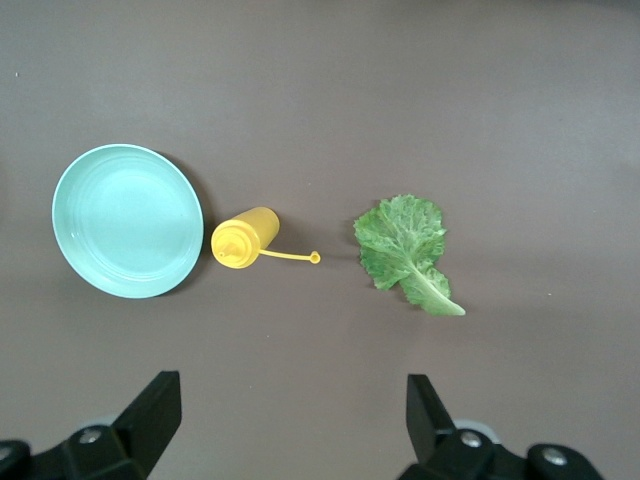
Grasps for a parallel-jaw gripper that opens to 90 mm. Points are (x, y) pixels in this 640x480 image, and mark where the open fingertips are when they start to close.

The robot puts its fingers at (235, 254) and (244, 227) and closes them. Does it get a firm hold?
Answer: No

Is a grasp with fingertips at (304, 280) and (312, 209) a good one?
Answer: No

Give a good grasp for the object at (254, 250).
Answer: [[237, 283], [256, 200]]

